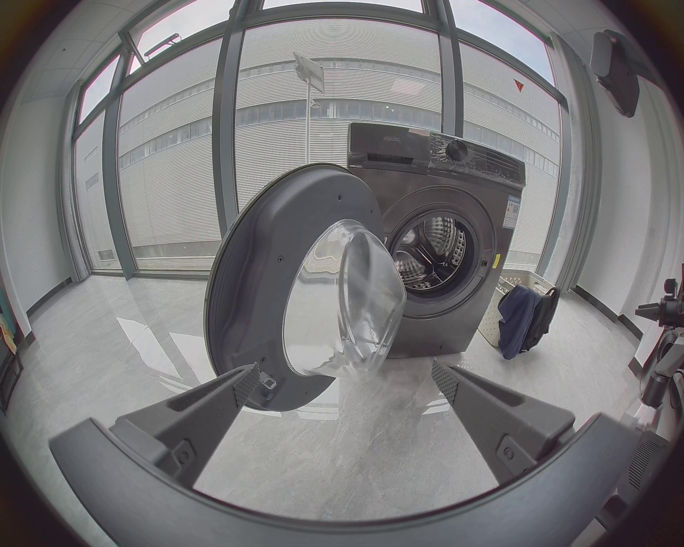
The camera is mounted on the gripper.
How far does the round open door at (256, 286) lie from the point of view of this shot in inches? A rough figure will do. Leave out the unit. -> 7
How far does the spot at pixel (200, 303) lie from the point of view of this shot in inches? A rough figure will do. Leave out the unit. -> 41
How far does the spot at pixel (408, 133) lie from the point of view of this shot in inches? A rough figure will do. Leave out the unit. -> 15
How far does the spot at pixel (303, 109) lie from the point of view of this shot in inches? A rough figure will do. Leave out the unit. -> 36
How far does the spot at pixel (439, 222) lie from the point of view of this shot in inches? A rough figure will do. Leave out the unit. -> 26
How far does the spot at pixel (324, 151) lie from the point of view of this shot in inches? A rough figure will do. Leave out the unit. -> 41
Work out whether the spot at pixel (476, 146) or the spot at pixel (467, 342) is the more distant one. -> spot at pixel (467, 342)
